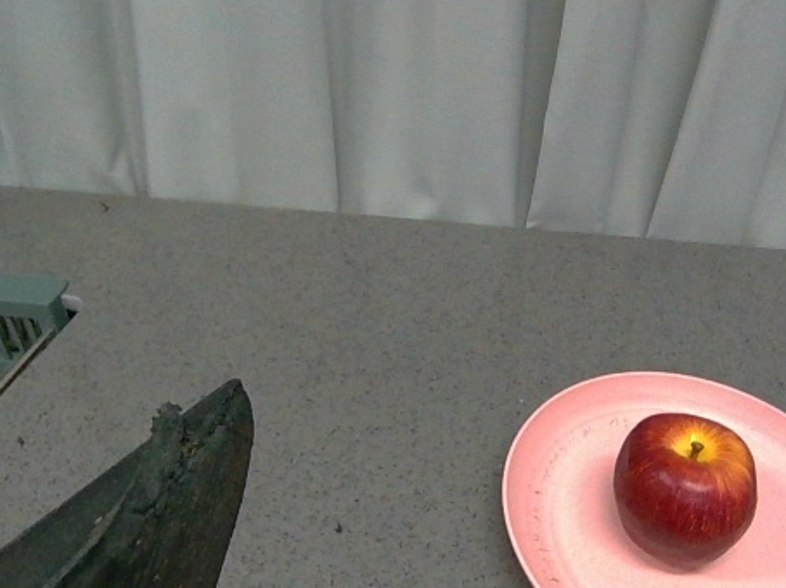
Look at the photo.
Q1. Which side edge, left or right, could the plate @ (x=575, y=530) reach only after the longer sideways trip?
A1. Left

Q2. If one arm comes in from the left edge of the photo and another from the right, which arm is nearer to the apple @ (x=686, y=485), left or right?
A2. Right

